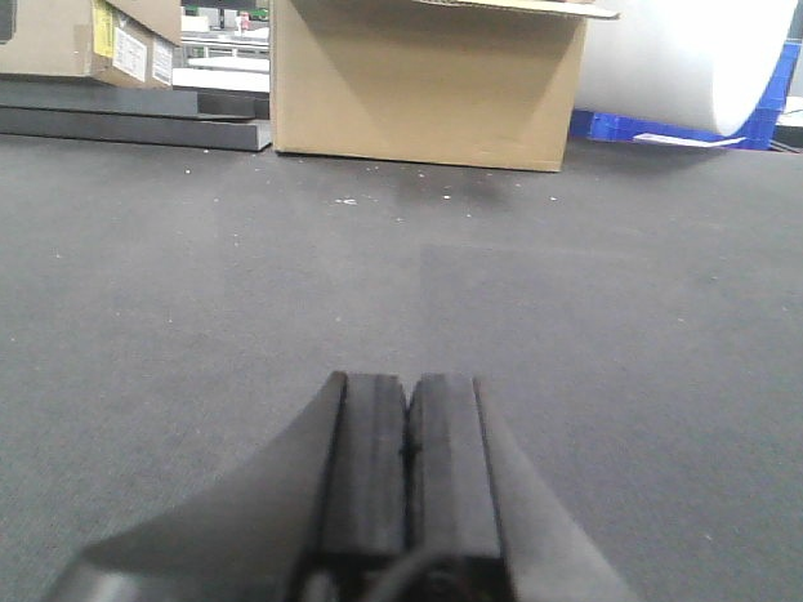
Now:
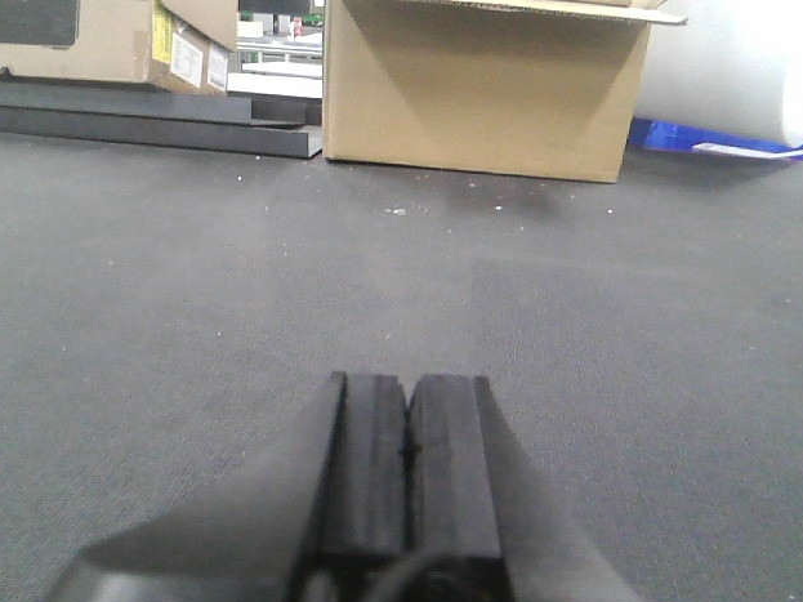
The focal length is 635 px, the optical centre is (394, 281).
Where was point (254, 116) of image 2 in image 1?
[201, 110]
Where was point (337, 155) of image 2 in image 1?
[286, 147]
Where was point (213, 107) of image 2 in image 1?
[158, 101]
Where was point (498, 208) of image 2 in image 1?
[446, 197]
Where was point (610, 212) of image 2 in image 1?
[553, 199]
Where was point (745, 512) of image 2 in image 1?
[671, 464]
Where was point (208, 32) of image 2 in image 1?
[151, 26]
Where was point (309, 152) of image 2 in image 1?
[259, 145]
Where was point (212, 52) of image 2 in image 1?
[155, 46]
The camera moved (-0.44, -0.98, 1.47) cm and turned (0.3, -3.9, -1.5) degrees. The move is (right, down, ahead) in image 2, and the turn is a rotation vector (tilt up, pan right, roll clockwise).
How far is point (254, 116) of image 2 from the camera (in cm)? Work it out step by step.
In image 1: (201, 110)
Lens distortion: small
With the camera's turn undone = (201, 110) rotated by (-0.3, 3.9, 1.5) degrees = (252, 112)
Shift in y = 112 - 116 = -4 px, too small to triangulate
Estimated depth ≈ 104.7 cm
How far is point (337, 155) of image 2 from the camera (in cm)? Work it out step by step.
In image 1: (286, 147)
Lens distortion: small
With the camera's turn undone = (286, 147) rotated by (-0.3, 3.9, 1.5) degrees = (334, 149)
Shift in y = 149 - 155 = -6 px, too small to triangulate
Estimated depth ≈ 92.4 cm
